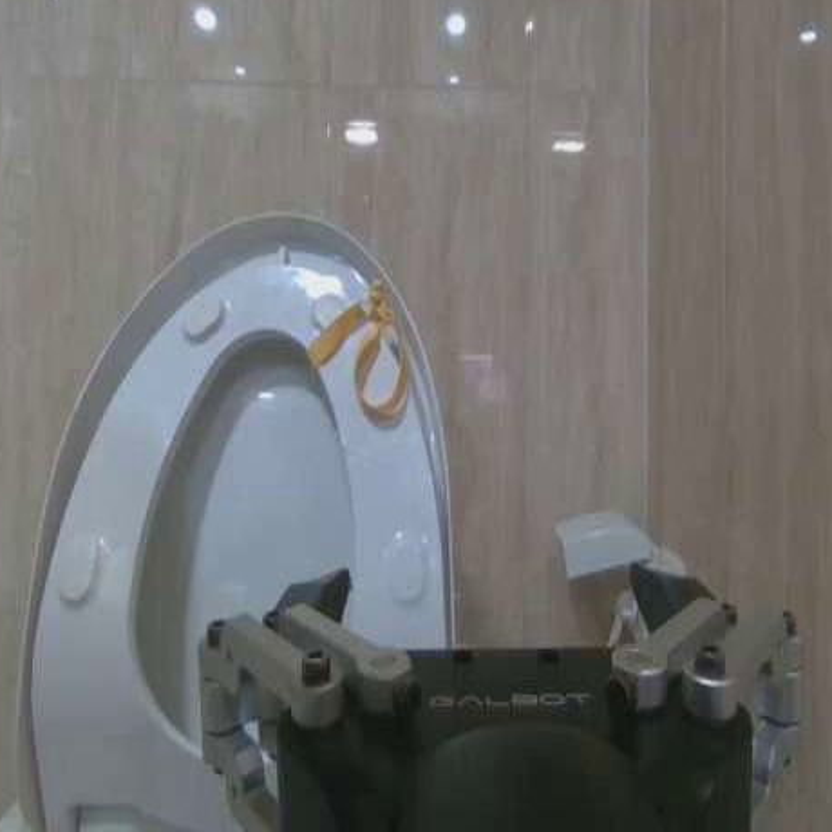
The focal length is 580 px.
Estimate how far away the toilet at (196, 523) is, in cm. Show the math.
Actual size ≈ 38.4 cm
Opposite edges: (42, 523), (449, 523)
Size in the image = 449 - 42 = 407 px
Distance from the camera = focal length · actual size / size in the image = 580 · 38.4 / 407 = 54.7 cm
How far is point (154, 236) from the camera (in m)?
0.854
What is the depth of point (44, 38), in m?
0.858
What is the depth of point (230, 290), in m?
0.604
